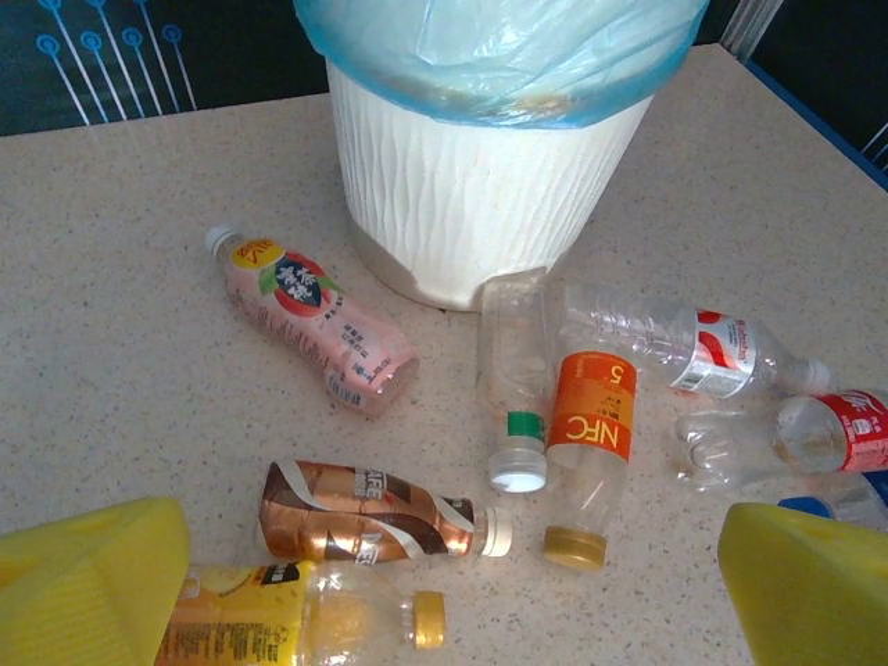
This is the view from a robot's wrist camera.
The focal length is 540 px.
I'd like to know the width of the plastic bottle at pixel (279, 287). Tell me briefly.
Around 6 cm across.
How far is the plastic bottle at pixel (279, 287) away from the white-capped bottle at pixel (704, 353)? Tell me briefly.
33 cm or so.
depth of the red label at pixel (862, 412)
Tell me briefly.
Roughly 40 cm from the viewpoint.
